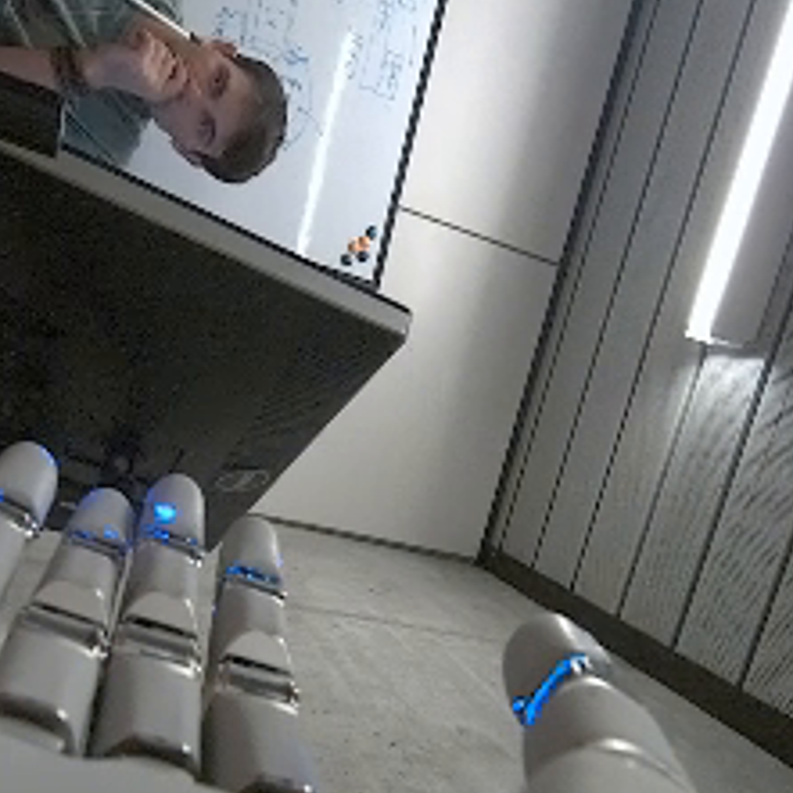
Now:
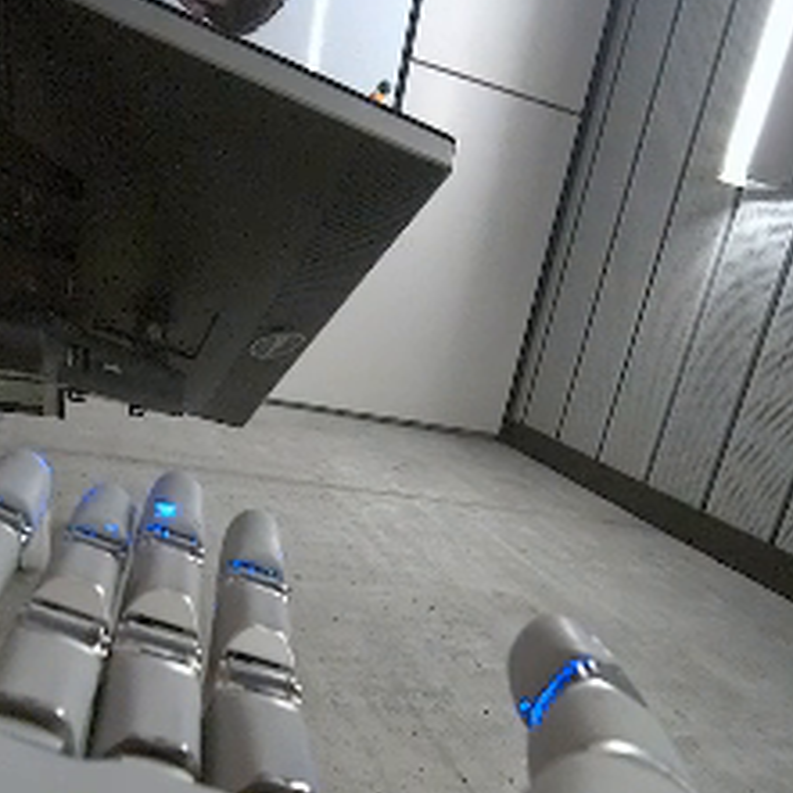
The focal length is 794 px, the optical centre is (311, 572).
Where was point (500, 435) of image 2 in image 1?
[479, 560]
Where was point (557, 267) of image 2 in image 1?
[535, 403]
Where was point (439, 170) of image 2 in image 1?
[395, 336]
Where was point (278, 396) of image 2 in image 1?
[258, 512]
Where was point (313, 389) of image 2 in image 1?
[296, 506]
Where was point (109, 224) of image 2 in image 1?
[80, 365]
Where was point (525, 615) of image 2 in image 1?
[488, 753]
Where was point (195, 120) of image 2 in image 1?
[163, 281]
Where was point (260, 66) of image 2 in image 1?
[225, 238]
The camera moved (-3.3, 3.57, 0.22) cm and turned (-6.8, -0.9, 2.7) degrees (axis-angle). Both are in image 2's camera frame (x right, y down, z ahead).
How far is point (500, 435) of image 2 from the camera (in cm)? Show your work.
Match in image 1: (479, 560)
Lens distortion: small, but non-square pixels can throw off triangulation
Depth: about 259.1 cm
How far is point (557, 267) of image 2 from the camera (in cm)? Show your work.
Match in image 1: (535, 403)
Lens distortion: small, but non-square pixels can throw off triangulation
Depth: about 236.0 cm
